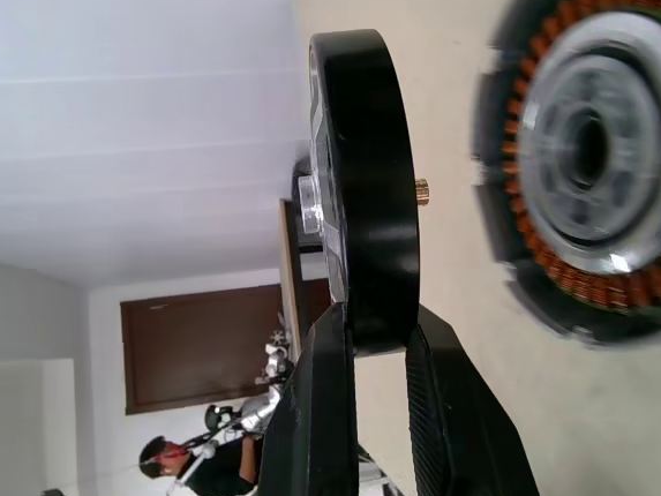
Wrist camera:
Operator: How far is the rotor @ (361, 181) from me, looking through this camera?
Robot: 7.9 cm
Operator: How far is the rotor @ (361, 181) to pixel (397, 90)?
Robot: 1.9 cm
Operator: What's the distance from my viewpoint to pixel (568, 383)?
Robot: 15.9 cm
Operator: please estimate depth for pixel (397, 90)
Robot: 8.3 cm
